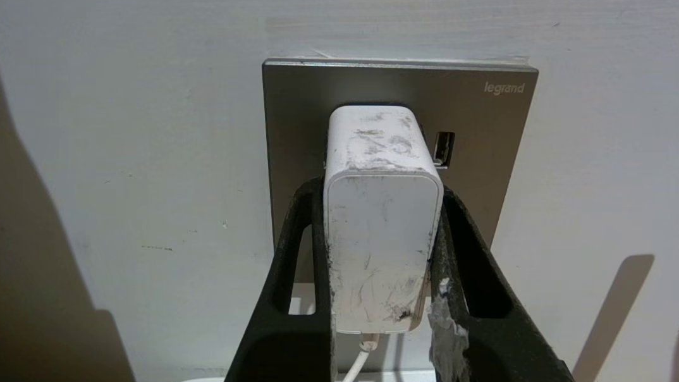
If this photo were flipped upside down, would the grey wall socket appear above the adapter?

No.

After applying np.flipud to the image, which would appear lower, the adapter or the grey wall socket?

The grey wall socket.

